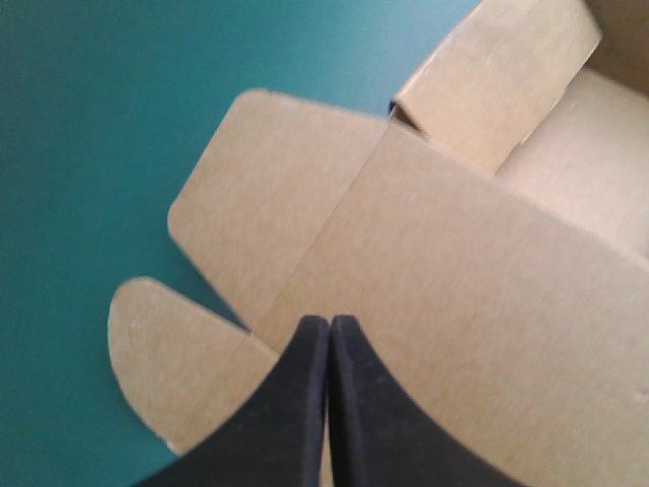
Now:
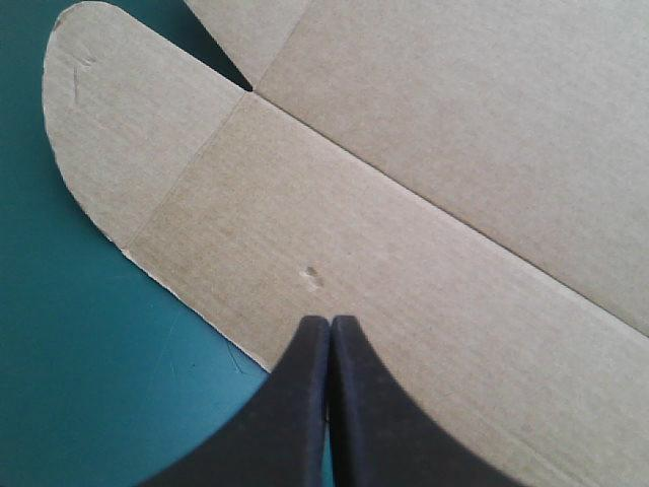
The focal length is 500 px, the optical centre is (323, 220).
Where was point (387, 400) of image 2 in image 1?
on the gripper
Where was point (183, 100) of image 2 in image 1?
[204, 345]
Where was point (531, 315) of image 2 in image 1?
out of view
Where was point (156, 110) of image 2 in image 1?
[186, 354]
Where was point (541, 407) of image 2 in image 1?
out of view
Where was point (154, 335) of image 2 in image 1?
out of view
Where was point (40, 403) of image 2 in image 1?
out of view
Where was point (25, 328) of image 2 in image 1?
out of view
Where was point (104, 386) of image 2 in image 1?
out of view
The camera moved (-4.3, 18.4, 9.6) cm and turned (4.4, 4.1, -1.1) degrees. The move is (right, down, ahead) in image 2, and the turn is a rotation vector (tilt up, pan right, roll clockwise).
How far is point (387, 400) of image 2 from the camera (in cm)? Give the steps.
Match in image 1: it moves with the camera, so can't triangulate
Depth by eye: about 8.2 cm
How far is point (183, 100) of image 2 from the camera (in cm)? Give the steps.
Match in image 1: (204, 345)
Lens distortion: small
Without the rotation = (204, 345) rotated by (-4.4, -4.1, 1.1) degrees = (159, 387)
Disparity in y = 387 - 100 = 287 px
Pixels from centre = 387 - 220 = 167 px
Depth = (focal length * move down - pixels from centre * move ahead) / disparity = (500 * 18.4 - 167 * 9.6) / 287 = (9200 - 1603.2) / 287 = 7596.8 / 287 = 26.5 cm
